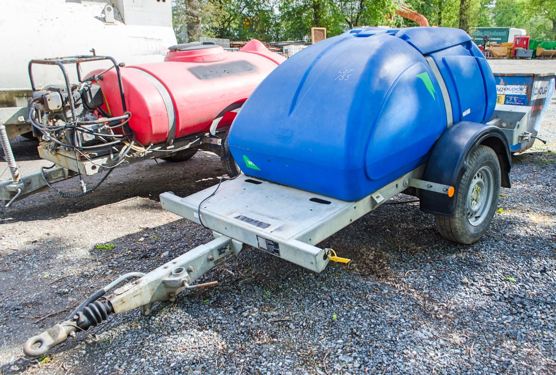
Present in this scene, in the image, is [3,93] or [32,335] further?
[3,93]

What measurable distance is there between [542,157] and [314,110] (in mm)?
4971

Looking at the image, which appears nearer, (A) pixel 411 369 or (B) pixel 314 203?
(A) pixel 411 369

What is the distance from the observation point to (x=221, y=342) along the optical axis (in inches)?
105

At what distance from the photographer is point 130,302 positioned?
256 centimetres

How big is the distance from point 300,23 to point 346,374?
3212 centimetres

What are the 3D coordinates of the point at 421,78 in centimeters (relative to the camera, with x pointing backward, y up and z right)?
(-327, 85, 112)

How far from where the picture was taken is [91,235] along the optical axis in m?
4.41

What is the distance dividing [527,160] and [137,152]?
5556mm

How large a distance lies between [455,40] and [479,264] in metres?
2.01

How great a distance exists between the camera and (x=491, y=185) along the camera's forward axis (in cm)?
382

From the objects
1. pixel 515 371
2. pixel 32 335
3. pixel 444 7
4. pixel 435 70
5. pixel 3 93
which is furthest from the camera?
pixel 444 7

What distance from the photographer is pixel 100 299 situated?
8.84ft

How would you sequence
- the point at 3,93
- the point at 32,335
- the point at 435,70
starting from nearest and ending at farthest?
the point at 32,335, the point at 435,70, the point at 3,93

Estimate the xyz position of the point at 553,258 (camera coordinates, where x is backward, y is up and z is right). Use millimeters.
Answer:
(-3459, -582, 2266)

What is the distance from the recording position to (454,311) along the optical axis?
9.42 ft

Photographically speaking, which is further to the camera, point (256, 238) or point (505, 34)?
point (505, 34)

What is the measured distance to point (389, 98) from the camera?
2980 mm

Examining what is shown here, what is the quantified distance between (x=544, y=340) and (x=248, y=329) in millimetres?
1831

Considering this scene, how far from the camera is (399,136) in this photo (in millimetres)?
3043

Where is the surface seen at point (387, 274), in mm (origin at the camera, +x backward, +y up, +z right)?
(-3350, -690, 874)

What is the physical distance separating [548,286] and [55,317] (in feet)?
11.8

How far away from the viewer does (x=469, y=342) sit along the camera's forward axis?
258cm
